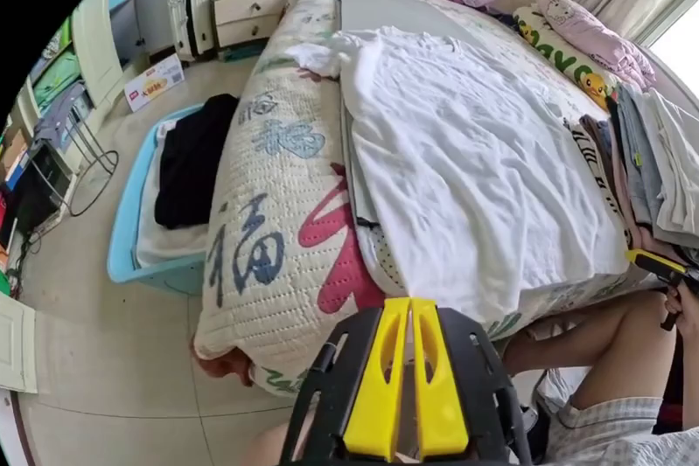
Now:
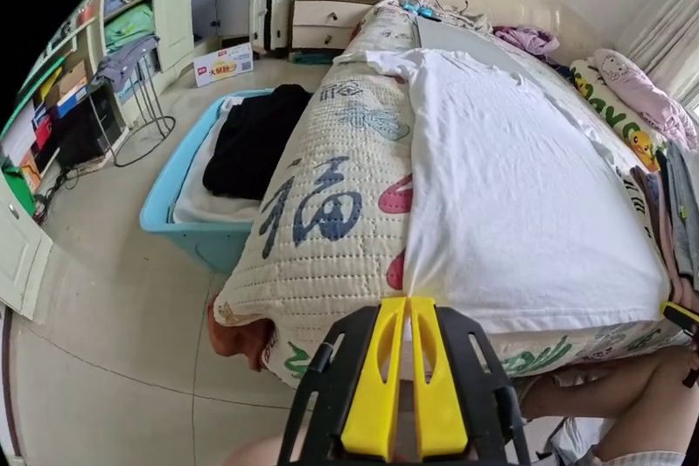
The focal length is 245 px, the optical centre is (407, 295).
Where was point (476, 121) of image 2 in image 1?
[396, 109]
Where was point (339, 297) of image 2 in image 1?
[285, 329]
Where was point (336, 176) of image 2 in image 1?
[258, 218]
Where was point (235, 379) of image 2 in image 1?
[235, 393]
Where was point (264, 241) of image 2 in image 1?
[215, 292]
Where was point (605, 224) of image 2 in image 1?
[547, 189]
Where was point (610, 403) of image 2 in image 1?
[584, 351]
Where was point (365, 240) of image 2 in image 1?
[293, 278]
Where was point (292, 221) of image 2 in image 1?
[232, 272]
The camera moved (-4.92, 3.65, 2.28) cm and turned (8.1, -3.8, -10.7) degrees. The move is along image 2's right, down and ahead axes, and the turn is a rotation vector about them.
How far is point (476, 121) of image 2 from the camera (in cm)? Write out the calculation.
Same point in image 1: (396, 109)
Lens distortion: too large to triangulate
Depth ≈ 28.4 cm
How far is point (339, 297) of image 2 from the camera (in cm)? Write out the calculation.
Same point in image 1: (285, 329)
Lens distortion: too large to triangulate
Depth ≈ 17.4 cm
